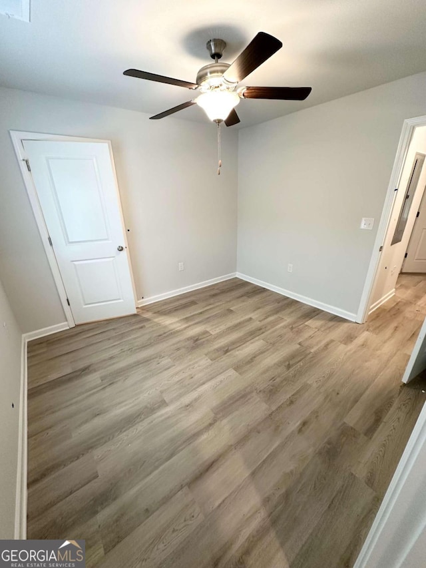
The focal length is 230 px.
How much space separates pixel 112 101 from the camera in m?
2.32

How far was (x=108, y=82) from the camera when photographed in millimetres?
1923

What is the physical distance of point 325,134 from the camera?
2574mm

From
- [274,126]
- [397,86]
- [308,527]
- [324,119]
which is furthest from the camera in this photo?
[274,126]

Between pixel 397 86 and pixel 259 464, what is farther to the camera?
pixel 397 86

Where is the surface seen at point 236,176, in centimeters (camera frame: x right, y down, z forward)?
(39, -178, 372)

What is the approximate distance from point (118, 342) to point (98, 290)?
0.78m

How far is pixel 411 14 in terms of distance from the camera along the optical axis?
3.98 feet

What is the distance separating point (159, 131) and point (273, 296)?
2.75 m

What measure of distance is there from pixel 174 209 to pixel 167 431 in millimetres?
2688

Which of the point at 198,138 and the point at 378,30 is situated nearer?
the point at 378,30

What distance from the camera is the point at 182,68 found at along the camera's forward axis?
68.8 inches

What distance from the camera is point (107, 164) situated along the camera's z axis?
2498mm

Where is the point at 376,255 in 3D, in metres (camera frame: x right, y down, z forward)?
(1.80, -0.32, 2.48)

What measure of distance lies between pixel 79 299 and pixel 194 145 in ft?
8.48

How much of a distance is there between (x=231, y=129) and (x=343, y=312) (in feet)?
10.2

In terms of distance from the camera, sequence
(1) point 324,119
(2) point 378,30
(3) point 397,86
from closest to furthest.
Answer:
(2) point 378,30 → (3) point 397,86 → (1) point 324,119

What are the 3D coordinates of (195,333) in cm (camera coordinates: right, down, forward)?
(-21, 58, 263)

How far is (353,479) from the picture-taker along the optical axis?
50.8 inches

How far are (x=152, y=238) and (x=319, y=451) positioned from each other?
2.87 meters

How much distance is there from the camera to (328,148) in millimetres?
2592

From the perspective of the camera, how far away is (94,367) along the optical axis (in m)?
2.17

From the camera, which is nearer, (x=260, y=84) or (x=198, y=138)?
(x=260, y=84)
